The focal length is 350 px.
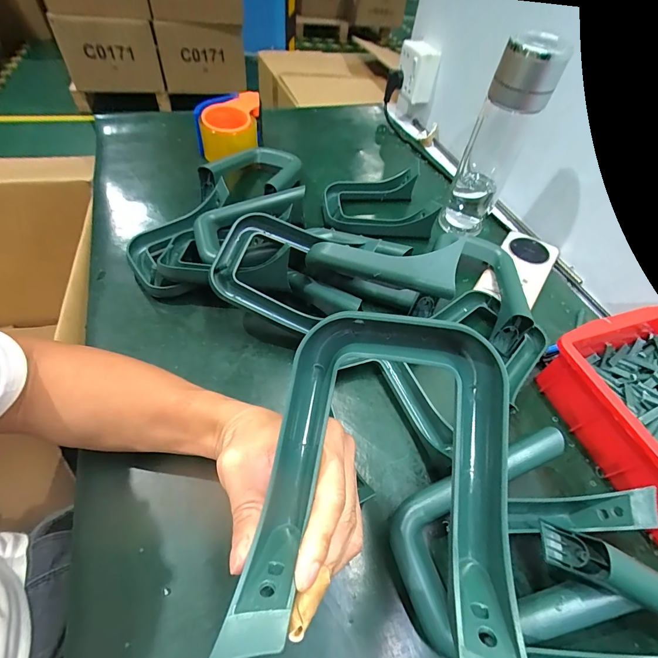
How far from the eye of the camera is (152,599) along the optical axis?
254mm

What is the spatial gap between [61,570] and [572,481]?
1.563 feet

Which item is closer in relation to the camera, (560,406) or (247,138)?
(560,406)

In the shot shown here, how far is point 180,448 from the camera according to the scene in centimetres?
26.8

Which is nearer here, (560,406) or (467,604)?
(467,604)

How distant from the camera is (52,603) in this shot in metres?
0.292

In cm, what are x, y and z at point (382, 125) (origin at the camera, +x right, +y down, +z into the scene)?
(11.8, -44.6, 76.9)

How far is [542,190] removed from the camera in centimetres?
53.1

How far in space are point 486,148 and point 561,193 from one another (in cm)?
12.6

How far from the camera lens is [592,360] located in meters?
0.393

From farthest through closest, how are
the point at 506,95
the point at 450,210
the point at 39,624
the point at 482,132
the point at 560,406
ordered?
the point at 450,210 > the point at 482,132 > the point at 506,95 > the point at 560,406 > the point at 39,624

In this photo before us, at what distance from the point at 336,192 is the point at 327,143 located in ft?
0.728

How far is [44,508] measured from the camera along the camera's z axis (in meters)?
0.397

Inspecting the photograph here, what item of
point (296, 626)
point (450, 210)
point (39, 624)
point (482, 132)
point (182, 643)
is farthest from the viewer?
point (450, 210)

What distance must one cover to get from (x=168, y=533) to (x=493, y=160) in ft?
1.923

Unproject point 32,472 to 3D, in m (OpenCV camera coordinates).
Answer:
(-0.315, 0.152, 0.372)

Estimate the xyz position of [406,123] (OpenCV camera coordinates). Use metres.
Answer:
(0.178, -0.476, 0.810)

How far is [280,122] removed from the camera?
2.419 ft

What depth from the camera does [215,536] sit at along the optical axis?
0.931ft

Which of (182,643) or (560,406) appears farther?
(560,406)

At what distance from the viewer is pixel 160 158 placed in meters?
0.593

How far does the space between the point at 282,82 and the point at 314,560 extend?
1041mm

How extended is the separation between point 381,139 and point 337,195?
0.923 ft
